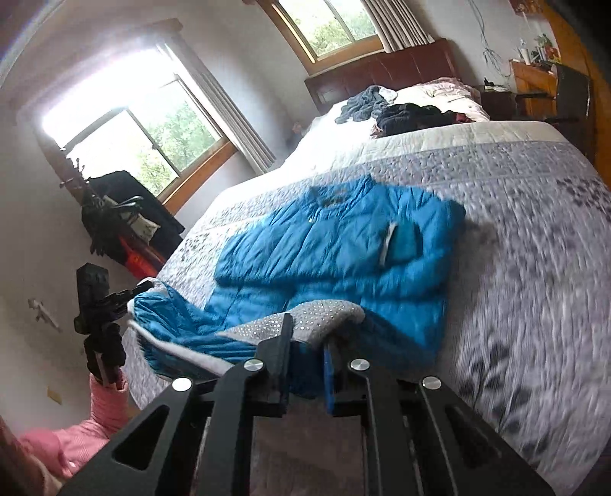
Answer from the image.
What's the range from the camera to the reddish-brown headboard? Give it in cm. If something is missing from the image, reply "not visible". 185.6 cm
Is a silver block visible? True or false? false
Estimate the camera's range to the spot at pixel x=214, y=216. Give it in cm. 92.6 cm
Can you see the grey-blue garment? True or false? true
